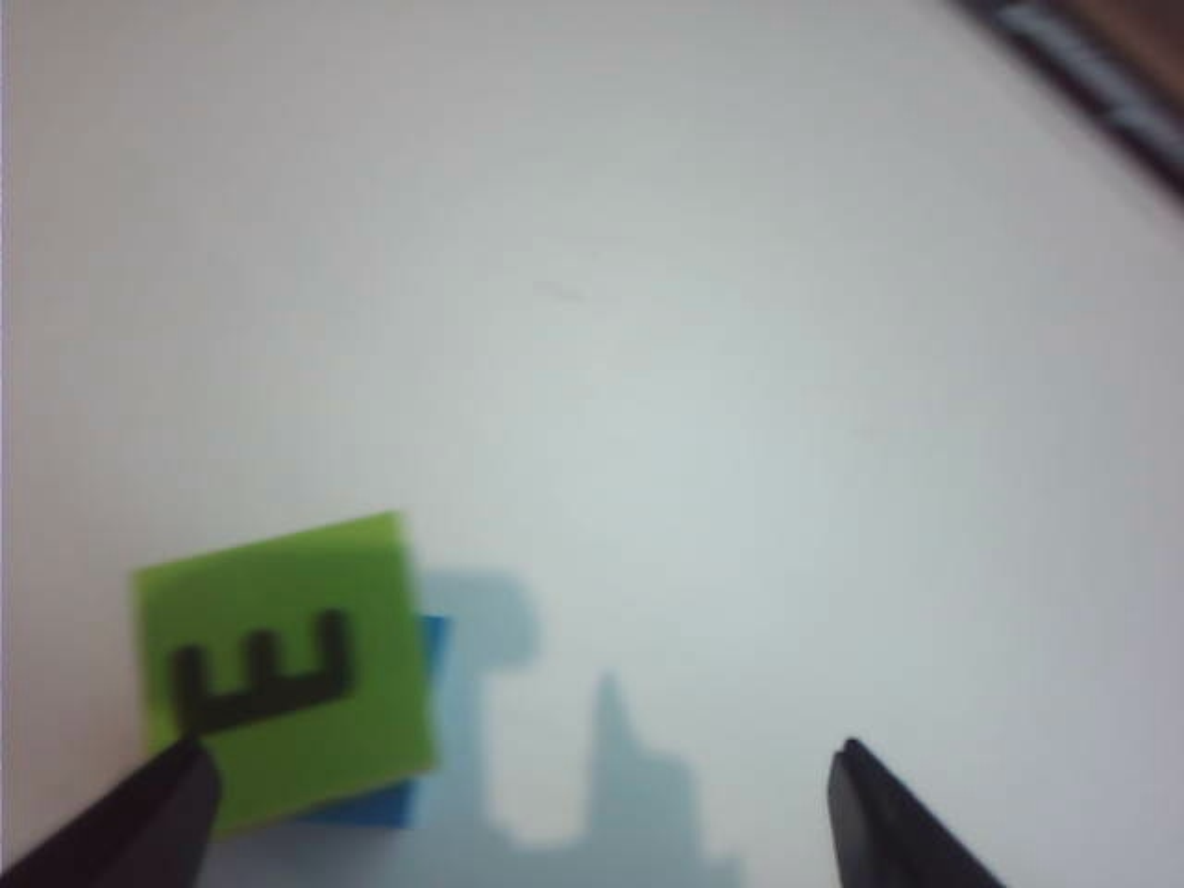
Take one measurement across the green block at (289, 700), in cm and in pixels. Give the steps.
Real size ≈ 4.7 cm
Edge pixels: (254, 545), (314, 805)
Size in pixels = √((314 − 254)² + (805 − 545)²) = 267 px
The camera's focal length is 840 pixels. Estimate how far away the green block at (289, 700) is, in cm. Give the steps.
Depth = focal length × real size ÷ size in pixels = 840 × 4.7 ÷ 267 = 14.8 cm
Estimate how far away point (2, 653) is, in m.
0.235
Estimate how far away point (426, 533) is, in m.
0.269
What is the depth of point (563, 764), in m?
0.252
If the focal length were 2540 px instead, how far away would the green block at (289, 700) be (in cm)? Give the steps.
Depth = focal length × real size ÷ size in pixels = 2540 × 4.7 ÷ 267 = 44.7 cm
